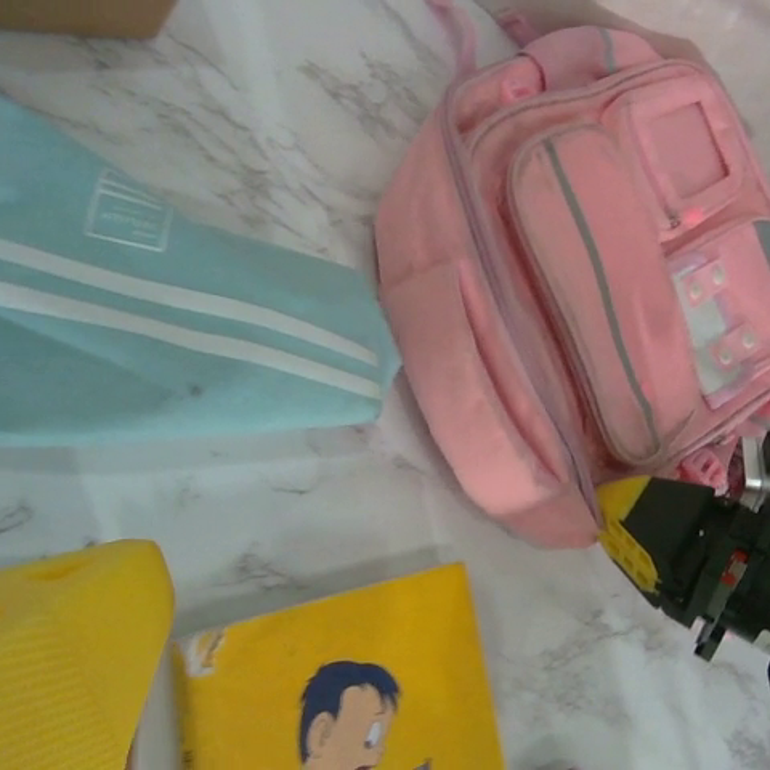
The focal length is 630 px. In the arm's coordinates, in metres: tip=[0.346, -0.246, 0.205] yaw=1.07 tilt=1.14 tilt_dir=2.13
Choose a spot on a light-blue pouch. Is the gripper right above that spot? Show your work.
Light-blue pouch: at (146, 337)
Going straight down, the gripper lands at: (87, 609)
Error right in the picture: about -0.019 m, after correcting for the viewing angle (in raw pixels, the point is right of the landing spot)
Error up in the picture: about 0.078 m
Picture right, in the arm's axes = (cos(yaw), sin(yaw)) = (cos(1.07), sin(1.07)) = (0.480, 0.877)
Picture up, in the arm's axes = (-sin(yaw), cos(yaw)) = (-0.877, 0.480)
Move = error right * picture right + error up * picture up = -0.019 * (0.480, 0.877) + 0.078 * (-0.877, 0.480) = (-0.078, 0.021) m
New position = tip + move = (0.346, -0.246) + (-0.078, 0.021) = (0.268, -0.225) m
Length of the move = sqrt((-0.078)^2 + 0.021^2) = 0.081 m
Lined up (within 0.02 m)? 0.081 >= 0.02, so no
